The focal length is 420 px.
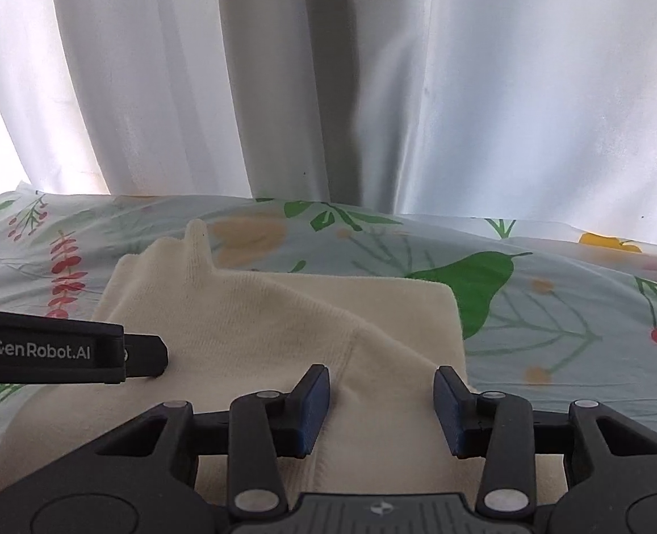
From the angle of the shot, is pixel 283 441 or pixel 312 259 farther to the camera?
pixel 312 259

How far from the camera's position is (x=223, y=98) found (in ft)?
1.093

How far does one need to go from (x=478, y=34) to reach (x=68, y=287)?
350mm

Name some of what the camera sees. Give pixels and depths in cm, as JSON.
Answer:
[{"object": "floral sheet", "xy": [632, 336], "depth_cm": 18.5}]

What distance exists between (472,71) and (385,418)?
24.2cm

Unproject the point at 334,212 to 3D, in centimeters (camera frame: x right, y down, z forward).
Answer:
(0.4, -4.1, 31.9)

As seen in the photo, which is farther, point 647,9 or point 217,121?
point 217,121

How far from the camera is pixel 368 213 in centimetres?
31.9

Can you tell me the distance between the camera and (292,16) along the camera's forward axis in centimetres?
27.4

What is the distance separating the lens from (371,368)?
14.9 cm

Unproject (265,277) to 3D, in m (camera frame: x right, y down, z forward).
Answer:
(-0.030, 0.005, 0.197)

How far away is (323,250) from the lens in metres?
0.269

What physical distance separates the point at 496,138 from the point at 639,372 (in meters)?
0.199

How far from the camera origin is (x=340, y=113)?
12.56 inches

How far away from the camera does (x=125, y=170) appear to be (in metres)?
0.402

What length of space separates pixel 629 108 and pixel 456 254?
17.7 centimetres

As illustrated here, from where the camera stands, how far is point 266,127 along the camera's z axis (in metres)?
0.330
